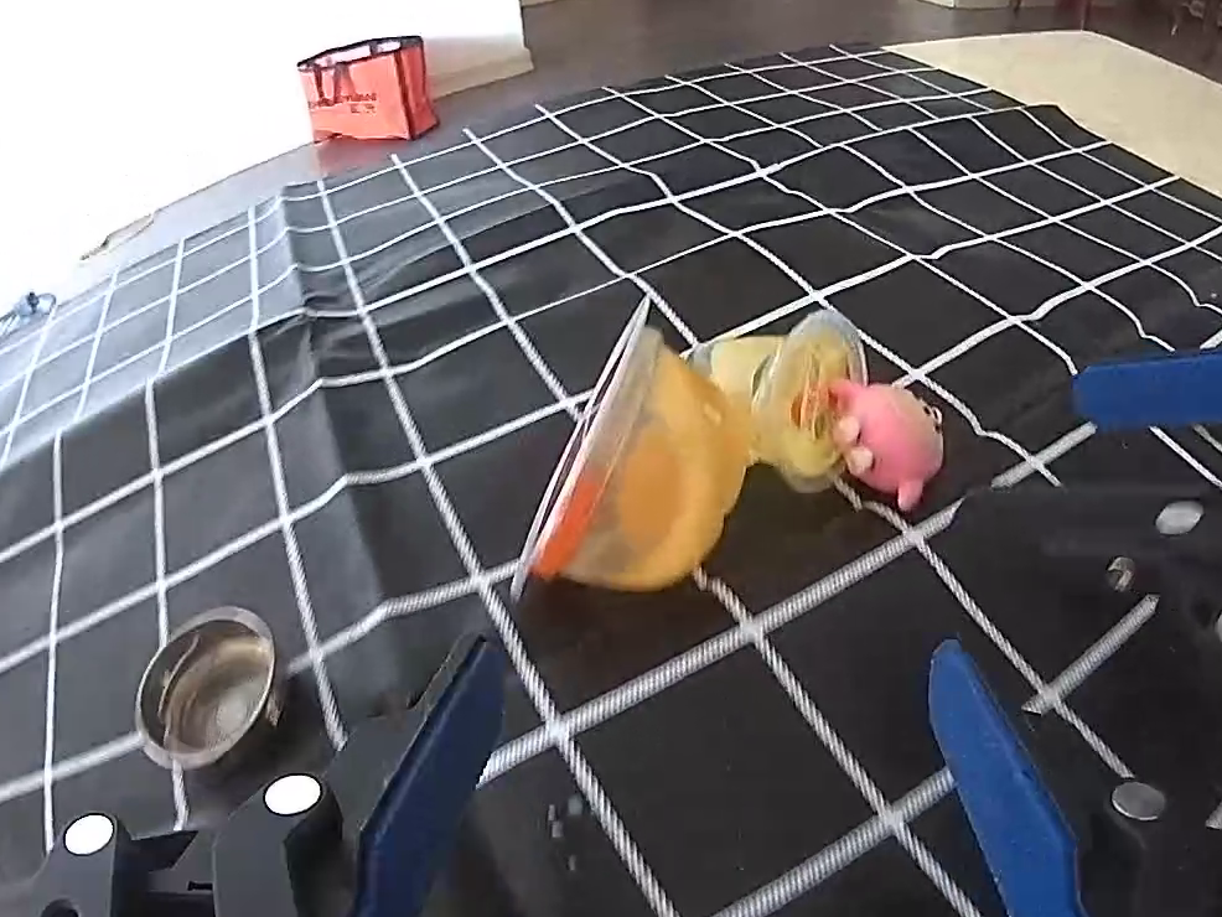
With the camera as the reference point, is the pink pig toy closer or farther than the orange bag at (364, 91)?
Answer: closer
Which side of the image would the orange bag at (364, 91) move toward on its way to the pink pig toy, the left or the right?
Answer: right
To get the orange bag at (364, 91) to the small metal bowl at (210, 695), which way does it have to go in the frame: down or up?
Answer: down
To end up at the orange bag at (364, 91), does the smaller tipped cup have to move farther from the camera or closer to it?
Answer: farther
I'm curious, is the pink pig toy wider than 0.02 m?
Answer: yes
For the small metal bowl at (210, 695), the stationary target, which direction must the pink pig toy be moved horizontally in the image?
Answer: left
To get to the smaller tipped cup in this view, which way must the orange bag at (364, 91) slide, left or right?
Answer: right
